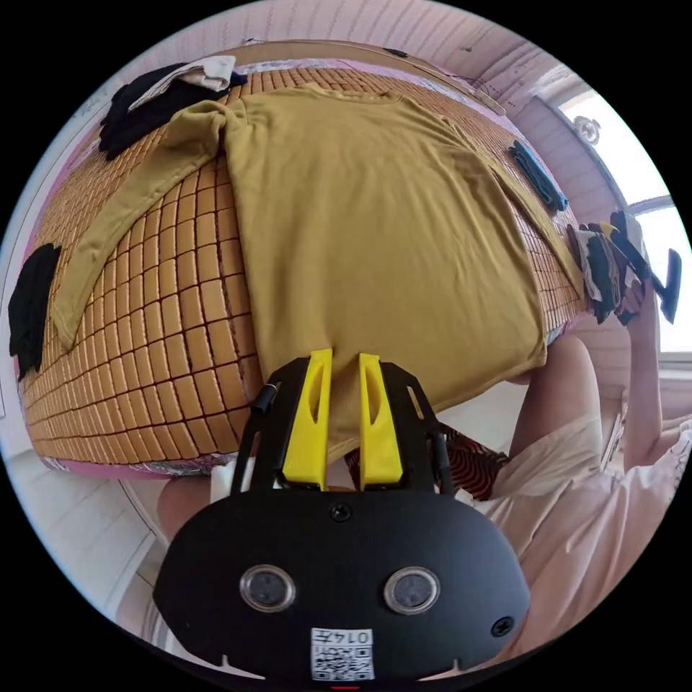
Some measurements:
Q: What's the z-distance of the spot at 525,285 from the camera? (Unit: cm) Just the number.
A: 25.8
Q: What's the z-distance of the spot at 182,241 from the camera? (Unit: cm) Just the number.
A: 15.1
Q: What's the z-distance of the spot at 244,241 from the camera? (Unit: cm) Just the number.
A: 16.3
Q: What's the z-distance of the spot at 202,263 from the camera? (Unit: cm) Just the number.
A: 15.9
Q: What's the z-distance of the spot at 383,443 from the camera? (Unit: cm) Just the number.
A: 7.1
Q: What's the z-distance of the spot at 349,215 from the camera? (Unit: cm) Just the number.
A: 18.7
